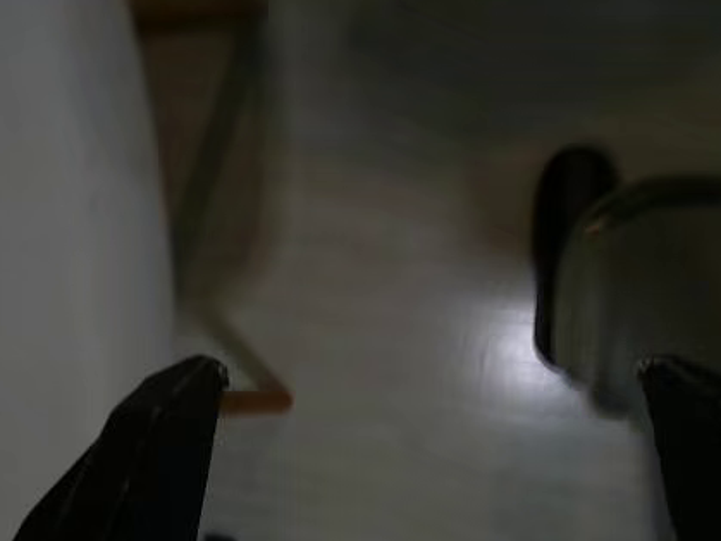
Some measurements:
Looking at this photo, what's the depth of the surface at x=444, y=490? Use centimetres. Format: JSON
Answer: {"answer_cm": 65.2}
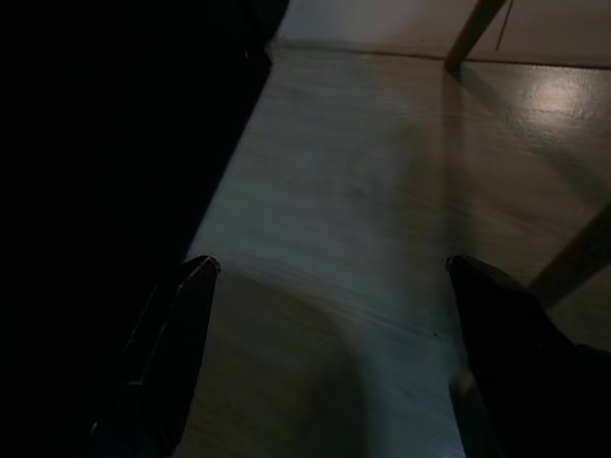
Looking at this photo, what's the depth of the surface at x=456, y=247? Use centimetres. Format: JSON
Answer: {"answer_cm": 47.1}
